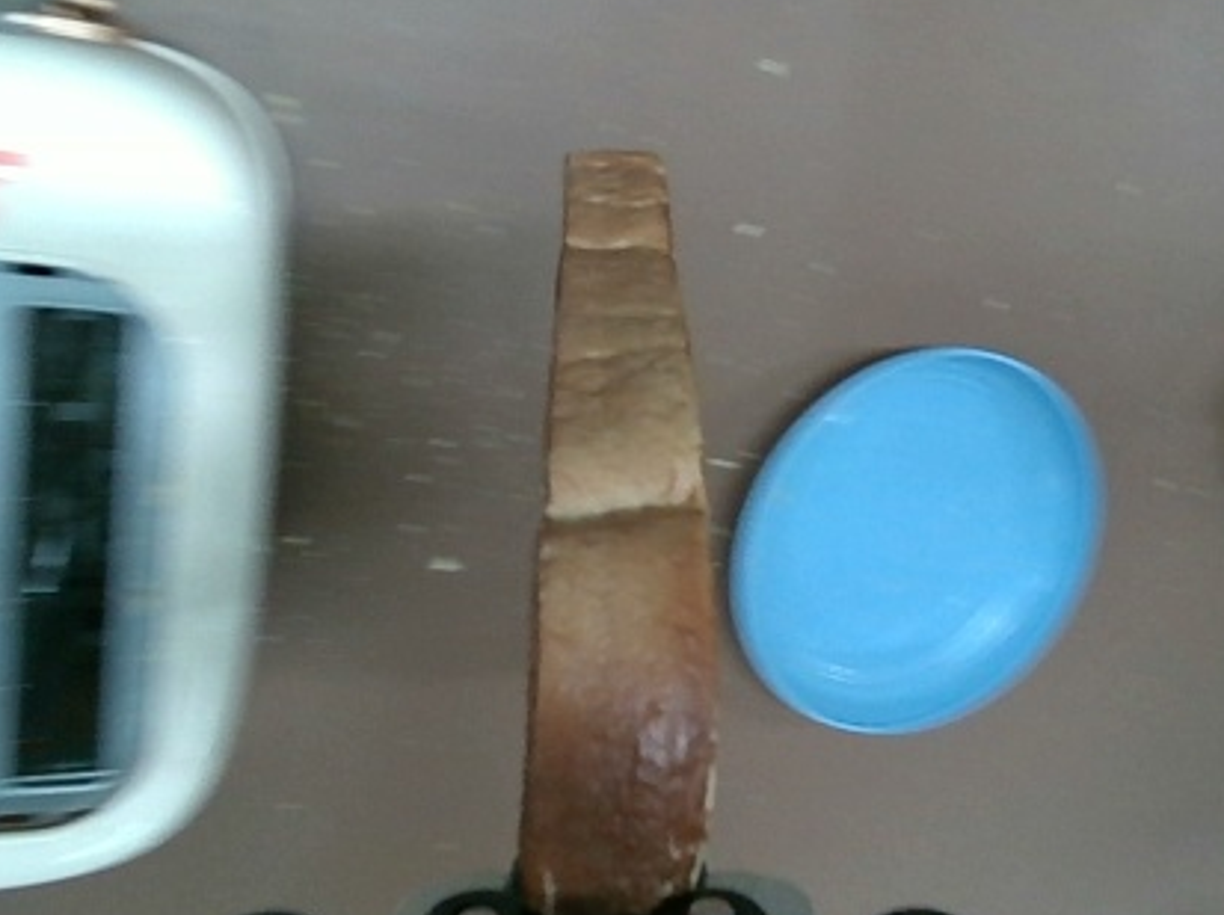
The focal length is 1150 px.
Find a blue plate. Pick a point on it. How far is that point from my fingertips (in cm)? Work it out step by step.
Where the fingertips would meet: pixel (619, 825), depth: about 16.4 cm
Blue plate: pixel (923, 519), depth: about 57.2 cm
Forward = object depth - fingertip depth = 57.2 - 16.4 = 40.8 cm
Right of the fingertips: about 12.6 cm
Down from the fingertips: about 0.2 cm
Total distance = sqrt(forward^2 + right^2 + down^2) = sqrt(40.8^2 + 12.6^2 + 0.2^2) = 42.7 cm
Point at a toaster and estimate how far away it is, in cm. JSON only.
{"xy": [13, 217], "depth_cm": 25.9}
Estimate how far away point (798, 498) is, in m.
0.541
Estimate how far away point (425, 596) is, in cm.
49.3
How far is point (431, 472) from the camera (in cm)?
48.0
